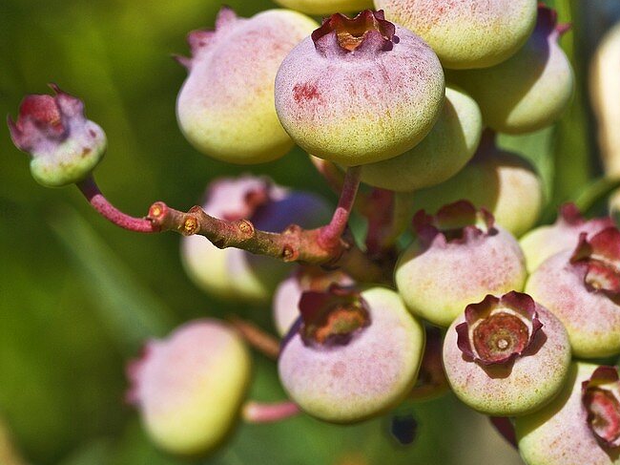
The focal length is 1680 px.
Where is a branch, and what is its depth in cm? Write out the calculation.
Position in the image: (258, 240)
Opposite edges: (88, 201), (386, 264)
Apparent size = √((386 − 88)² + (264 − 201)²) = 305 px
True size ≈ 2.2 cm
Distance = focal length × true size / apparent size = 1680 × 2.2 / 305 = 12.1 cm
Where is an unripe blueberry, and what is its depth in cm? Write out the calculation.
Position in the image: (359, 91)
Opposite edges: (275, 103), (443, 75)
Apparent size = √((443 − 275)² + (103 − 75)²) = 170 px
True size ≈ 1.2 cm
Distance = focal length × true size / apparent size = 1680 × 1.2 / 170 = 11.9 cm
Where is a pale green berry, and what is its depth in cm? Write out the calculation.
Position in the image: (238, 86)
Opposite edges: (218, 158), (263, 10)
Apparent size = √((263 − 218)² + (158 − 10)²) = 155 px
True size ≈ 1.2 cm
Distance = focal length × true size / apparent size = 1680 × 1.2 / 155 = 13.0 cm
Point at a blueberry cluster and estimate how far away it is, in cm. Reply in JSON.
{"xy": [404, 183], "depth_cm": 12.7}
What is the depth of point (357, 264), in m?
0.132
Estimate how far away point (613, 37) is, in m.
0.182
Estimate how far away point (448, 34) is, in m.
0.124
